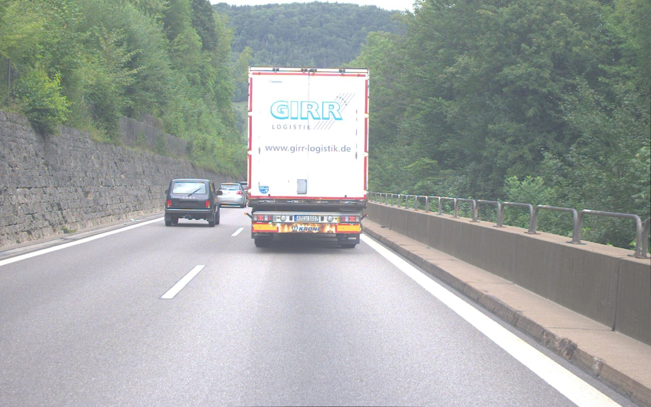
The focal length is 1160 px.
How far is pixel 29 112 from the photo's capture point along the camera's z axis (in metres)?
29.7

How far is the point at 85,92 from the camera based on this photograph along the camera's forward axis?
3738 centimetres

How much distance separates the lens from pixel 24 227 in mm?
26250

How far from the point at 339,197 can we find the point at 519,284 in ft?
27.0

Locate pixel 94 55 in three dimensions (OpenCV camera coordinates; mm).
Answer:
(-8506, -5294, 43087)

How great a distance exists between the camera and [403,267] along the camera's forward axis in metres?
20.8

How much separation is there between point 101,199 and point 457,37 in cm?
2902

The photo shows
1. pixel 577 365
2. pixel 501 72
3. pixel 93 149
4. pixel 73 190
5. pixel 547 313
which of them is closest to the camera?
pixel 577 365

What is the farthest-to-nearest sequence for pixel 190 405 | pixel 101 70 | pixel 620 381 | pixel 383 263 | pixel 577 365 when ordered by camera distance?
pixel 101 70 → pixel 383 263 → pixel 577 365 → pixel 620 381 → pixel 190 405

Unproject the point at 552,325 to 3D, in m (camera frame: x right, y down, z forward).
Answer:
(2.25, 1.24, 11.42)

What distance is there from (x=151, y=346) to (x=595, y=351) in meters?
3.95

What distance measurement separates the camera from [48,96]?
30.9 m

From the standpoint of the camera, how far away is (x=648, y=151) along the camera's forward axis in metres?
29.7

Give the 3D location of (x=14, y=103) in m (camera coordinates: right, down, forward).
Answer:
(-8.01, -2.47, 30.16)

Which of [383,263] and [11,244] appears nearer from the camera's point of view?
[383,263]

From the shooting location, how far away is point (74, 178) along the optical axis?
33.3m

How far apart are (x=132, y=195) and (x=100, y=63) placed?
5079 mm

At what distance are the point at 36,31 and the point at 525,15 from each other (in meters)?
23.3

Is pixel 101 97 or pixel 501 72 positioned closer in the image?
pixel 101 97

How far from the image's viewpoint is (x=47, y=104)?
3084 centimetres

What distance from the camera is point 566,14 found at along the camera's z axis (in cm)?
4634

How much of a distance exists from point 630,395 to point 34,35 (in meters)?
26.2

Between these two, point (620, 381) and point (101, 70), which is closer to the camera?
point (620, 381)
